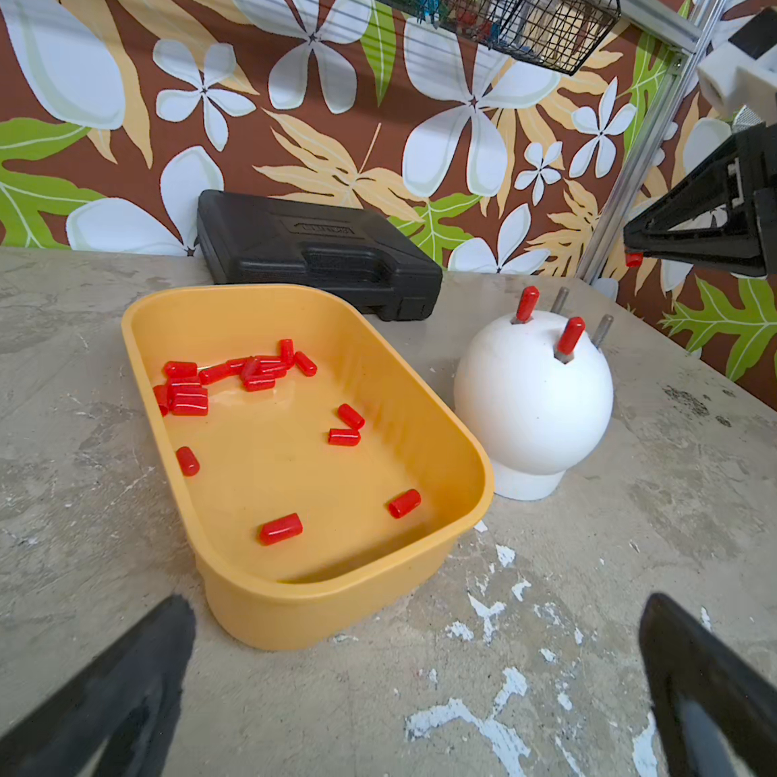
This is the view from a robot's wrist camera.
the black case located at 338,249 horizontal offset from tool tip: left by 8.7 centimeters
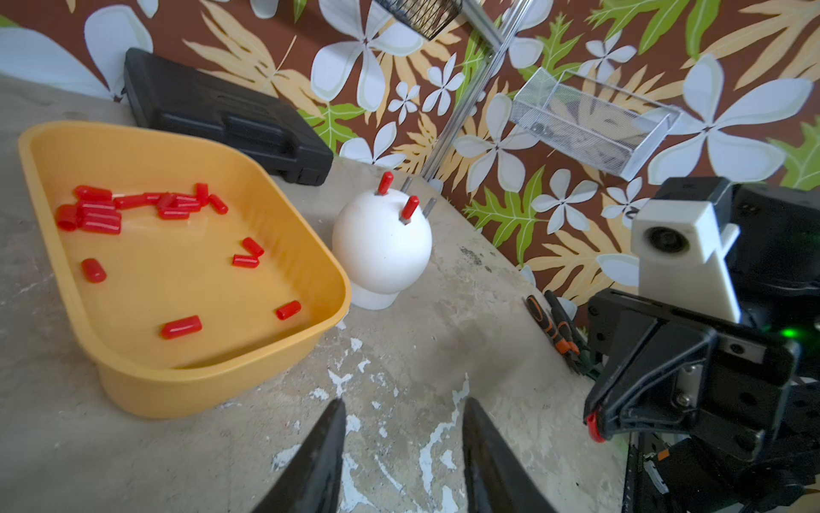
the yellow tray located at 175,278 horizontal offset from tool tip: left by 19.6 centimeters
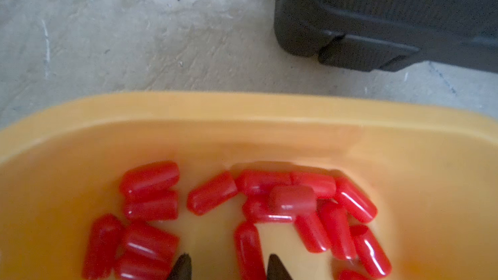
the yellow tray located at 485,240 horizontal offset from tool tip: right by 7.8 centimeters
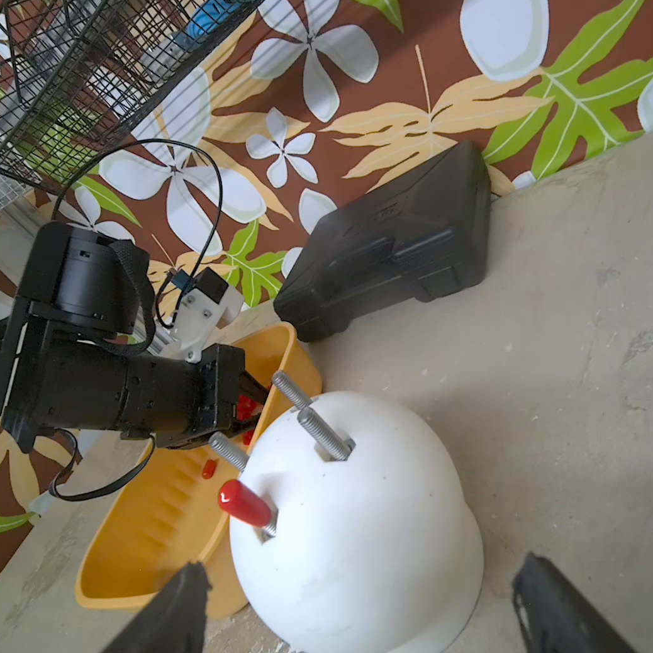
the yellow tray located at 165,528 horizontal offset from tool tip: left by 18.3 centimeters
